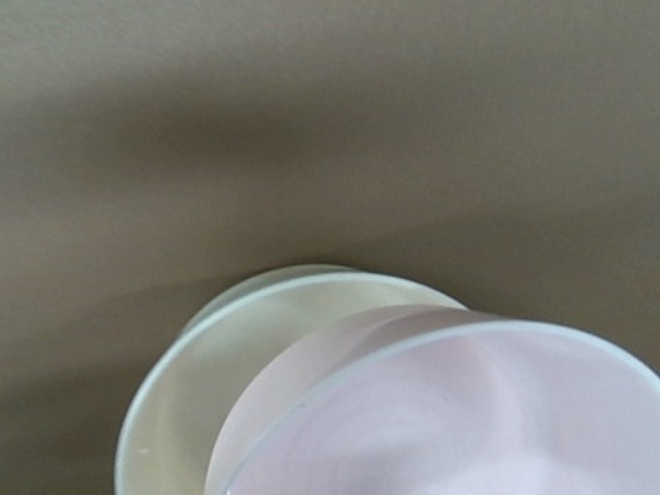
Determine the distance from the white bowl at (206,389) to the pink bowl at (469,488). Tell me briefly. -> Approximately 88mm.
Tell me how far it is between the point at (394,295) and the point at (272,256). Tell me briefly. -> My estimate is 41mm.
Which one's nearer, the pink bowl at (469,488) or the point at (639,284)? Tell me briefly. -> The closer one is the pink bowl at (469,488).
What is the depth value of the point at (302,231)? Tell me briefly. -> Roughly 220mm.
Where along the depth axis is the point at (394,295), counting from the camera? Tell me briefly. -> Close to 222mm.
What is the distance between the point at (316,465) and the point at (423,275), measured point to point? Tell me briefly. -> About 72mm apart.
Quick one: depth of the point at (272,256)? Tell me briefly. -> The camera is 221mm from the point at (272,256).
